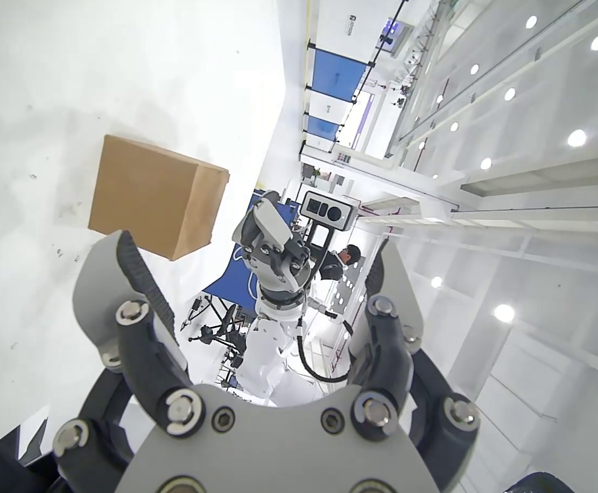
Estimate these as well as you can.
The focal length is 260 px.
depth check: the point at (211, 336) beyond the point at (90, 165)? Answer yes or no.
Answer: yes
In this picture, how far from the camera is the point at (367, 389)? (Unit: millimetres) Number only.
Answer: 68
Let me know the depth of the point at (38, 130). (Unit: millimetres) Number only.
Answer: 133
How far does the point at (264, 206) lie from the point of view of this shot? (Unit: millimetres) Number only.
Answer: 223
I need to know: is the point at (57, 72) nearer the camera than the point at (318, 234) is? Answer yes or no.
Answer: yes
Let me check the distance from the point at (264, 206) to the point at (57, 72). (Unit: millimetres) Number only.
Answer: 162
